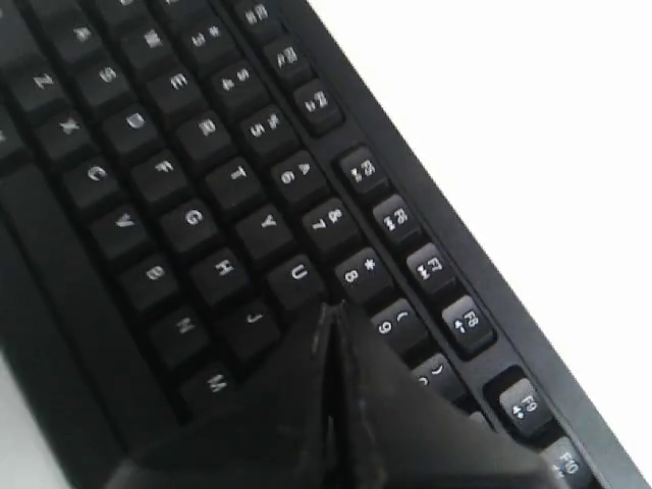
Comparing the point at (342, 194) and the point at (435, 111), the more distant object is the point at (435, 111).
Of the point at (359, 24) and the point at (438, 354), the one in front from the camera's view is the point at (438, 354).
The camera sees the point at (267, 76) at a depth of 17.1cm.
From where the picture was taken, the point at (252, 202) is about 16.0cm away.
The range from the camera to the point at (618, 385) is 17.2cm.
